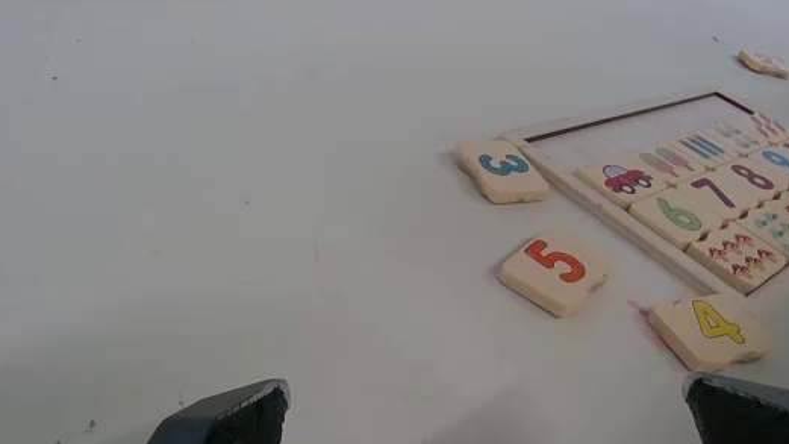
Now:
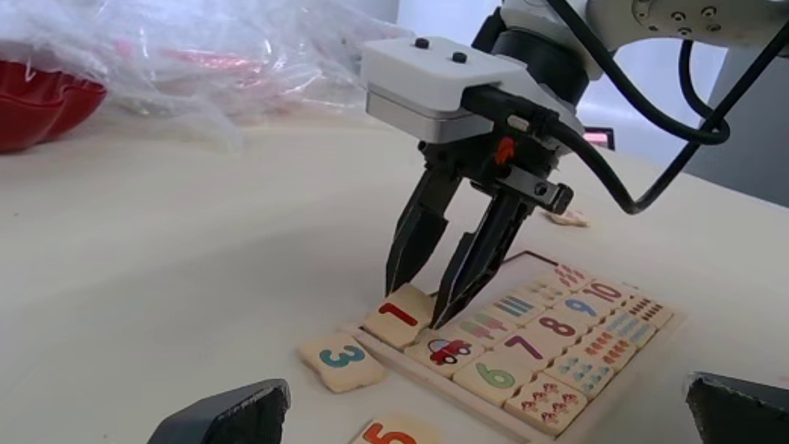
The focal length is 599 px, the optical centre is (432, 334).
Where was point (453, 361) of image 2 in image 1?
[631, 191]
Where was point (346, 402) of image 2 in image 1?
[505, 213]
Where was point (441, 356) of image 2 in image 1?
[617, 184]
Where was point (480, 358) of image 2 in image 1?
[662, 194]
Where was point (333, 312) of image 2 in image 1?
[494, 120]
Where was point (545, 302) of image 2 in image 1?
[739, 149]
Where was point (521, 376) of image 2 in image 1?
[709, 221]
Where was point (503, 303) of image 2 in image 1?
[690, 142]
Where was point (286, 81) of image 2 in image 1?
out of view
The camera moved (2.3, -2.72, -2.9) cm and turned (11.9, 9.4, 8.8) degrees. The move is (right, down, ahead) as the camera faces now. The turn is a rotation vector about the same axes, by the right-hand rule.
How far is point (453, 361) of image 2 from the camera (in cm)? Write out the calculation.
In image 1: (631, 191)
Lens distortion: small
Corrected for the turn = (631, 191) rotated by (-11.9, -9.4, -8.8) degrees = (509, 301)
Parallax in y = 301 - 361 = -60 px
Pixels from centre = 301 - 334 = -33 px
Depth = (focal length × move down - pixels from centre × move ahead) / parallax = (599 × (-2.72) - (-33) × (-2.9)) / (-60) = (-1629.28 - 95.7) / (-60) = -1724.98 / (-60) = 28.7 cm
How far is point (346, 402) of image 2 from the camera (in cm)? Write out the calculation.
In image 1: (505, 213)
Lens distortion: small
Corrected for the turn = (505, 213) rotated by (-11.9, -9.4, -8.8) degrees = (396, 337)
Parallax in y = 337 - 402 = -65 px
Pixels from centre = 337 - 334 = 3 px
Depth = (focal length × move down - pixels from centre × move ahead) / parallax = (599 × (-2.72) - 3 × (-2.9)) / (-65) = (-1629.28 - (-8.7)) / (-65) = -1620.58 / (-65) = 24.9 cm
